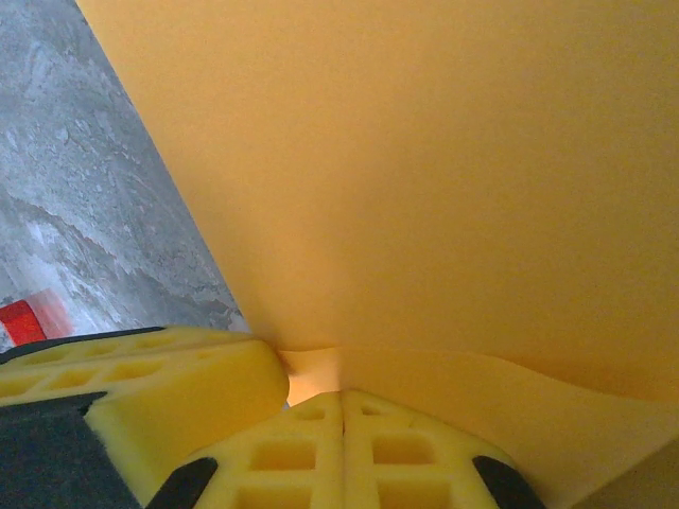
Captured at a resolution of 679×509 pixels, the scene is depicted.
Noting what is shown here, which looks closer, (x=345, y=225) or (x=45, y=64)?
(x=345, y=225)

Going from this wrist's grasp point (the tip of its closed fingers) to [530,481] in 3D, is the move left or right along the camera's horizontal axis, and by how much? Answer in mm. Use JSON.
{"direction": "right", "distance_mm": 28}

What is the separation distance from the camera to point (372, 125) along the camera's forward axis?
5.7cm

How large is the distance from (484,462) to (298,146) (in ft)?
0.186

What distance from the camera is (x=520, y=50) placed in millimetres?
41

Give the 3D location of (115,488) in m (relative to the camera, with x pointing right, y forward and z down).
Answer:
(-0.037, 0.068, 0.039)

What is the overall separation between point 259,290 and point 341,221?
0.038m

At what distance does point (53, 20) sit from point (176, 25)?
64mm

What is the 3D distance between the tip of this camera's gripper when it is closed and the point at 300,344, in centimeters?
1.8

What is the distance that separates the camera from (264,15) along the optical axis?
62 mm

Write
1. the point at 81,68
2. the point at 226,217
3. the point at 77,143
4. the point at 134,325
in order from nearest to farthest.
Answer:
the point at 226,217
the point at 81,68
the point at 77,143
the point at 134,325

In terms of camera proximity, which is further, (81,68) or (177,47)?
(81,68)

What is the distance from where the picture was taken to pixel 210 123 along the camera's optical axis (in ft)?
0.269

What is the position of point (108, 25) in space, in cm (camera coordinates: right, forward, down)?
(-5.3, 9.3, -5.2)

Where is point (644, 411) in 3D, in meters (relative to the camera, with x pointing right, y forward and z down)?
(0.035, 0.048, 0.018)

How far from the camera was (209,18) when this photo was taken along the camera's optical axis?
70mm

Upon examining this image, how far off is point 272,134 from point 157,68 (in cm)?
3.6

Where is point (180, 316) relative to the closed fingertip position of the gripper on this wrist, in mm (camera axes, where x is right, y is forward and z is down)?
(-57, 52, -14)

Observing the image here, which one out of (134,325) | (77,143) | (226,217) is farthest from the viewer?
(134,325)

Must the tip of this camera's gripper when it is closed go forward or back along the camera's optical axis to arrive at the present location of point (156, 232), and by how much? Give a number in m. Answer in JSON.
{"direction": "forward", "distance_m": 0.034}

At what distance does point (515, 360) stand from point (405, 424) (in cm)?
2.6

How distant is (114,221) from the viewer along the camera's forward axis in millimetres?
150

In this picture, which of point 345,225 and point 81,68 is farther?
point 81,68

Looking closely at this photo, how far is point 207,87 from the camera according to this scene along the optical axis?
0.256ft

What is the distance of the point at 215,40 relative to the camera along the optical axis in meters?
0.071

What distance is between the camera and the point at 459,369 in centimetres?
6.5

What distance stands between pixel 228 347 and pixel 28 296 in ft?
1.618
